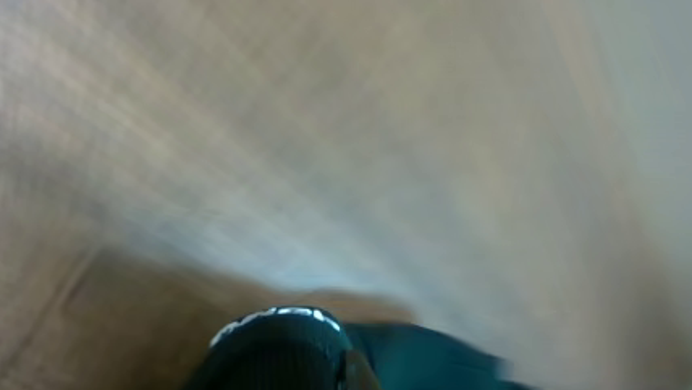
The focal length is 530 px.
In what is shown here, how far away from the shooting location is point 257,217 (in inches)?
6.73

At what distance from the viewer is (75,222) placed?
0.421 ft

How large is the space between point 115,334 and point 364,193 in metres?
0.10

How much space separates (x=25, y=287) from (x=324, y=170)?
0.10 m

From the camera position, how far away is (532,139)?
32.0cm

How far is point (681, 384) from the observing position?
2.530 ft

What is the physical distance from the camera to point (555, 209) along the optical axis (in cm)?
35.7

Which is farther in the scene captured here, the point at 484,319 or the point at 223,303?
the point at 484,319

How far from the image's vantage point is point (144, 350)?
5.71 inches

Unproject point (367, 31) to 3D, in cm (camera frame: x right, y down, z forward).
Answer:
(0.8, -6.3, 20.3)

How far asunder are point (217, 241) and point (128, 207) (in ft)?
0.10

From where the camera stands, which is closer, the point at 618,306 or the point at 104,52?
the point at 104,52

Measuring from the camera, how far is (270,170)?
0.17 metres

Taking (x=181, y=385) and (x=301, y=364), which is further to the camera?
(x=181, y=385)

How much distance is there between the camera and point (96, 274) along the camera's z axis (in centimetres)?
13.3

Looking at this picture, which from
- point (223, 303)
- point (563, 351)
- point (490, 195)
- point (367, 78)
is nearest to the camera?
point (223, 303)

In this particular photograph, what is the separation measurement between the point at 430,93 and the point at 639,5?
0.604 feet

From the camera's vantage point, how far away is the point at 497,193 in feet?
0.96

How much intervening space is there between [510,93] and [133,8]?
0.22m

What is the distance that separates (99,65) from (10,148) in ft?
0.10

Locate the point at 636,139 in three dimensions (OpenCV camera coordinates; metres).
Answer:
(0.238, -0.045, 0.433)

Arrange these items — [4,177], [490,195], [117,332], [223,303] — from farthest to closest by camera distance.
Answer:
[490,195], [223,303], [117,332], [4,177]

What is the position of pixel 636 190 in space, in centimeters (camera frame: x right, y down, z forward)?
(26.9, -0.5, 49.1)
